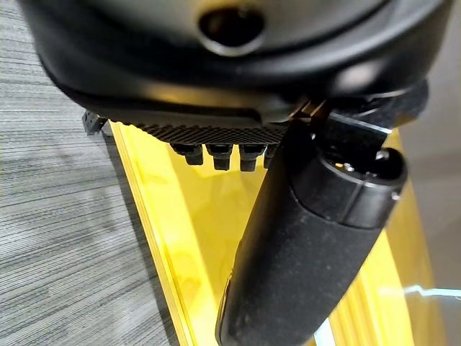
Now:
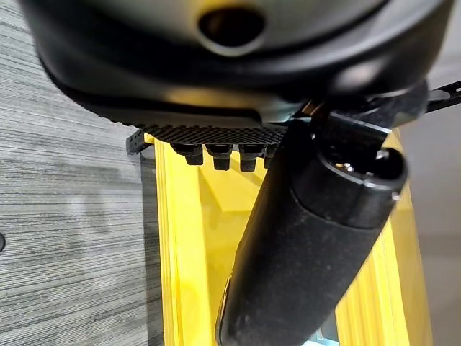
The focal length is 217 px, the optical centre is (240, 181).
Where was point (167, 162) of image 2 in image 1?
[128, 136]
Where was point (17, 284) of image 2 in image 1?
[11, 287]
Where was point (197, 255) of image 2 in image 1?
[184, 226]
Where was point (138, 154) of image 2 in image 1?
[100, 133]
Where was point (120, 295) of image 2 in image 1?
[121, 277]
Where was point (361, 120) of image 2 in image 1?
on the gripper
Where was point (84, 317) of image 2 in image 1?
[90, 304]
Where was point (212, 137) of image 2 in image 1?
on the gripper
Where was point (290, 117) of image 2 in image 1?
on the gripper
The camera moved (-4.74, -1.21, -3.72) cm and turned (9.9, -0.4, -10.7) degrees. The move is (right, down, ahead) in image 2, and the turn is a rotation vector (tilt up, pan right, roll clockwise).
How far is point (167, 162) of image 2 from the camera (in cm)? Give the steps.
In image 1: (128, 136)
Lens distortion: small
With the camera's turn undone = (128, 136) rotated by (-9.9, 0.4, 10.7) degrees = (140, 155)
Shift in x = 140 - 167 = -27 px
Pixels from centre = 140 - 240 = -100 px
Depth = (focal length * move right - pixels from centre * move ahead) / shift = (217 * (-4.74) - (-100) * (-3.72)) / (-27) = (-1028.58 - 372) / (-27) = -1400.58 / (-27) = 51.9 cm
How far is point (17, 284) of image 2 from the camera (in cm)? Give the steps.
In image 1: (11, 287)
Lens distortion: too large to triangulate
Depth by eye ~ 43.9 cm
